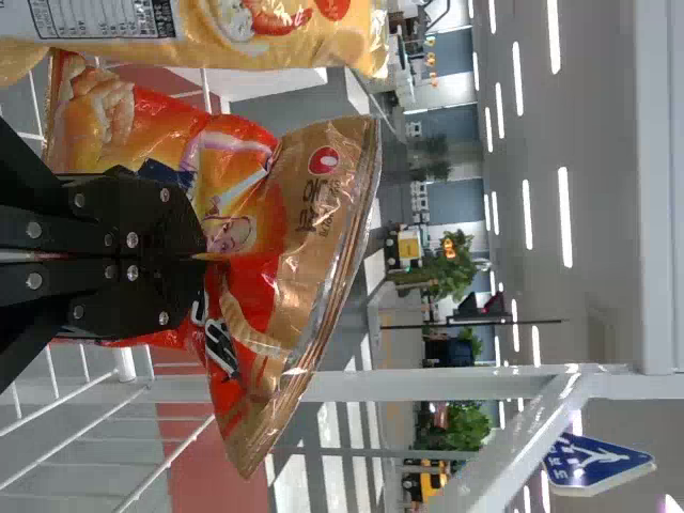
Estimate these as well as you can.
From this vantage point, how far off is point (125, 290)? About 5.1in.
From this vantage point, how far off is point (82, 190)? About 4.5in.
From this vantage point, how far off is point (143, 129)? About 8.5in.
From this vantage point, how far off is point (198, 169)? About 8.2in.
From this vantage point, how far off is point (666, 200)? About 8.6in.
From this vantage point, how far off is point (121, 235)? About 5.0in.
